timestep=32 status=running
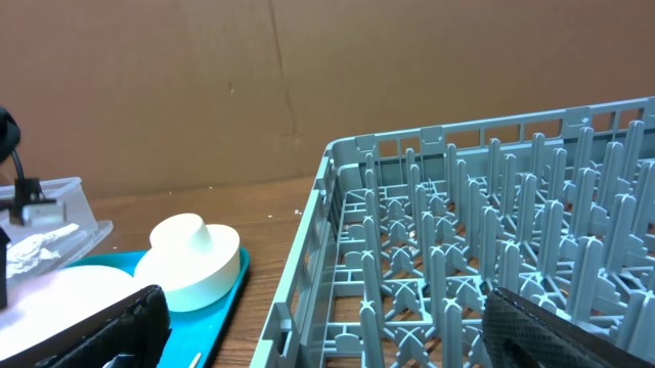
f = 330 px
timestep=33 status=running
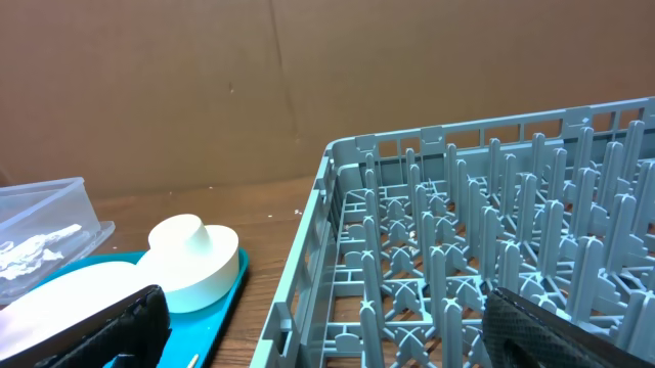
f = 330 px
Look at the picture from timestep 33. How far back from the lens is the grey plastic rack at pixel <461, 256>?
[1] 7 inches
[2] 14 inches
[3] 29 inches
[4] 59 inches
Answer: 2
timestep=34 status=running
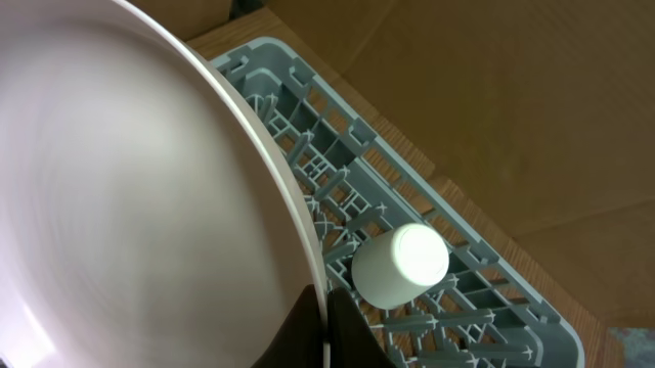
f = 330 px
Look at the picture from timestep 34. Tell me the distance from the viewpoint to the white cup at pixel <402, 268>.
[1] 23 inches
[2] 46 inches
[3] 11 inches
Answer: 3
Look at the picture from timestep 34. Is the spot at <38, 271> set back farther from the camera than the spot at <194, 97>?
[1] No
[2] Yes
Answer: 2
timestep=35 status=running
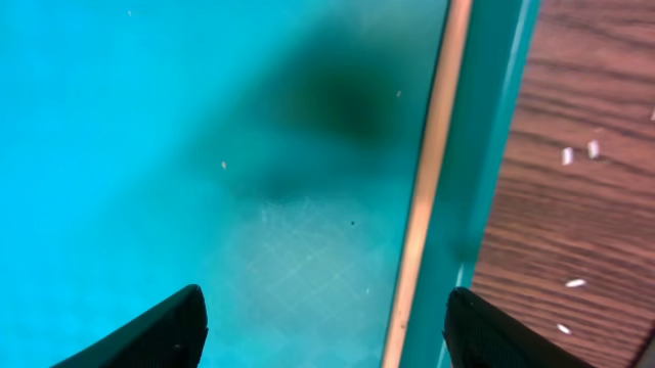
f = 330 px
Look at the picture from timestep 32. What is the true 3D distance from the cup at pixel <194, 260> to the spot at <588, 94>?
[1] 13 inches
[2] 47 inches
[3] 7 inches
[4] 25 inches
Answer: 4
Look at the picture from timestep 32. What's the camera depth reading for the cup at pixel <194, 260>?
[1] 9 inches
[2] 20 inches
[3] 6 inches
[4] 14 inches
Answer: 4
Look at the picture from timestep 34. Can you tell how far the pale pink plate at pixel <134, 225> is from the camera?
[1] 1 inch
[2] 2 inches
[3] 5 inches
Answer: 3
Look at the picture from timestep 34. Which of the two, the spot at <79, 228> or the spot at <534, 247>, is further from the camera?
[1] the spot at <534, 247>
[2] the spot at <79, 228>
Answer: 1
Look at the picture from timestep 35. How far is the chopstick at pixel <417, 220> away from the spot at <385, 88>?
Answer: 2 inches
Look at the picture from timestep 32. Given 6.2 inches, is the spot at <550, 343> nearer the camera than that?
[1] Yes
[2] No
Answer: 1
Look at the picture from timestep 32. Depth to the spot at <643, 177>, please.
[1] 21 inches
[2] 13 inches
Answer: 2
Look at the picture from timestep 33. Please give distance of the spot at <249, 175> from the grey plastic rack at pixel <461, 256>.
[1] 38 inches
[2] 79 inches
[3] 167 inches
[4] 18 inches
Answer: 4
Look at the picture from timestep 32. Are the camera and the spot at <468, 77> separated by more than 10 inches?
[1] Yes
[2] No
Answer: 1
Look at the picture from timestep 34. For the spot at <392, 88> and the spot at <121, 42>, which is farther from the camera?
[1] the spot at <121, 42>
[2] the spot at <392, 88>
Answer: 2
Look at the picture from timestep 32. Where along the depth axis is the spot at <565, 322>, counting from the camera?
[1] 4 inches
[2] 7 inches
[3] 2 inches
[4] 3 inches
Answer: 4
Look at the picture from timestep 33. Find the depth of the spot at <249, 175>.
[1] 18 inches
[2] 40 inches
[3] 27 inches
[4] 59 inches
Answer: 3
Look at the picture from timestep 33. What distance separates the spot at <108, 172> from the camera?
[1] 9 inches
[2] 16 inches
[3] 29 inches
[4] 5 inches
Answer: 3
